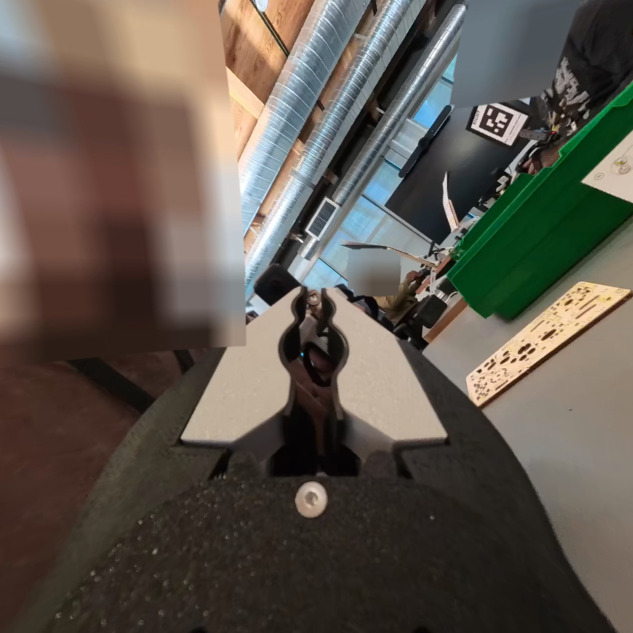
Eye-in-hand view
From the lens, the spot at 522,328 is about 13.3 inches away.
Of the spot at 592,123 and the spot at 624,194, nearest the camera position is the spot at 624,194.
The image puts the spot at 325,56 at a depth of 98.7 inches.
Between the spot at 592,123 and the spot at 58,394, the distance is 27.4 inches.
